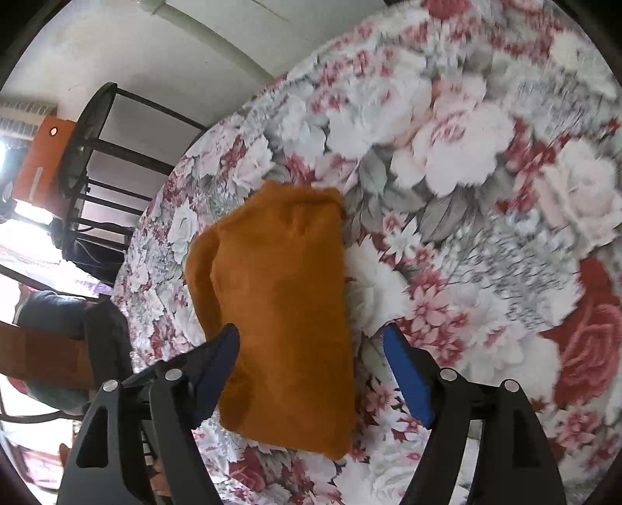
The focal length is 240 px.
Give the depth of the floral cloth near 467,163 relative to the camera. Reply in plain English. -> It's roughly 12.3 cm from the lens.
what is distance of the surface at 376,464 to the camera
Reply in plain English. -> It's about 12.3 cm away.
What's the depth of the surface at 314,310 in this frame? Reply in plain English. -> About 15.3 cm from the camera.
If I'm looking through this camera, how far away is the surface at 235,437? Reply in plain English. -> I'd say 20.9 cm.
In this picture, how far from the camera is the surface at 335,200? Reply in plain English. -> Close to 17.4 cm.
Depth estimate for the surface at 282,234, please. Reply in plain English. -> I'd estimate 17.6 cm.
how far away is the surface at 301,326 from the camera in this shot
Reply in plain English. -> 14.7 cm or so.
